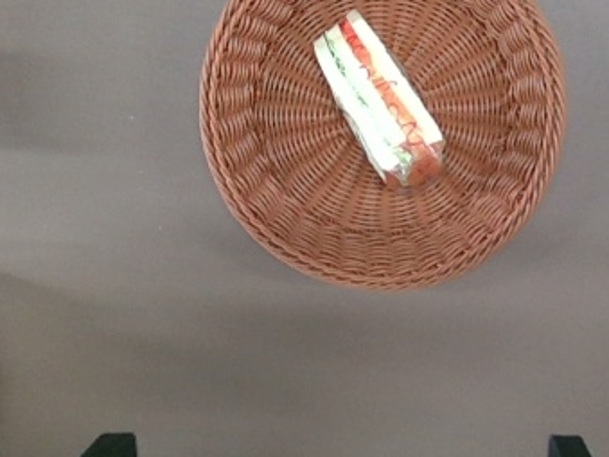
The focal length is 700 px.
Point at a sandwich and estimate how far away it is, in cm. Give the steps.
Pixel: (381, 103)
Opposite edges: (346, 121), (408, 80)
Apparent span = sqrt((408 - 346)**2 + (121 - 80)**2) = 74 px
Physical span ~ 5.5 cm
Distance from the camera = focal length * physical span / apparent span = 700 * 5.5 / 74 = 52.0 cm
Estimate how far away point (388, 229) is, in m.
0.619
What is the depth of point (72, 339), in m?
0.648
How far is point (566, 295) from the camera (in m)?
0.648
